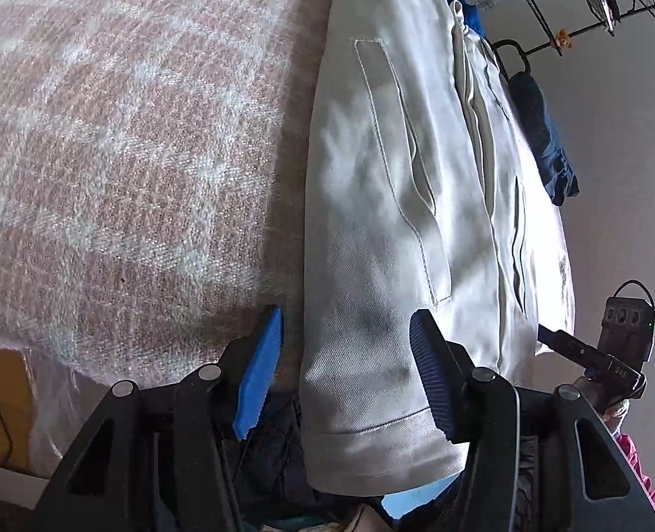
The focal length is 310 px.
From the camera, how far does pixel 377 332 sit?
13.3 cm

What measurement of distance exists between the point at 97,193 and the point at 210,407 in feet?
0.30

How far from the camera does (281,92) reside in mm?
150

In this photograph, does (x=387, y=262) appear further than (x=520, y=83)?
No

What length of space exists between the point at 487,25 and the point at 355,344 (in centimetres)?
177.1

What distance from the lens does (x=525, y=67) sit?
963 millimetres

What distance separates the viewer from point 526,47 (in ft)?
3.15

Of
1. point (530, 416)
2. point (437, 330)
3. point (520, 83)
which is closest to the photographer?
point (530, 416)

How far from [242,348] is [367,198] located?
0.299ft

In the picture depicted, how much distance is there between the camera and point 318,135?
0.477 feet

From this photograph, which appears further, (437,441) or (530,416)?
(437,441)

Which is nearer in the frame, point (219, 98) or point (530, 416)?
point (530, 416)

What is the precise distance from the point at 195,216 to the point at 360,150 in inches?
3.39

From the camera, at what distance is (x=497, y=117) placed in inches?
12.10

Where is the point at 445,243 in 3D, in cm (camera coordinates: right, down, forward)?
(7.0, -1.3, 17.1)

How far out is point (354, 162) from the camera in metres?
0.14

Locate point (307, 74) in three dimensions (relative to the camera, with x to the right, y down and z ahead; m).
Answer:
(-0.014, -0.118, 0.162)

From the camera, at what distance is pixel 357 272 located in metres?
0.14

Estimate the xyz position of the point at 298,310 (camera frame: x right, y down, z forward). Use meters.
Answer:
(-0.013, 0.020, 0.139)

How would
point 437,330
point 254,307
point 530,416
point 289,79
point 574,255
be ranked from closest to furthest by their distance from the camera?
point 530,416 < point 437,330 < point 254,307 < point 289,79 < point 574,255

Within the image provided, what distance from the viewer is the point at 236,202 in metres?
0.13

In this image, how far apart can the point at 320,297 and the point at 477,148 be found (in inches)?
7.84
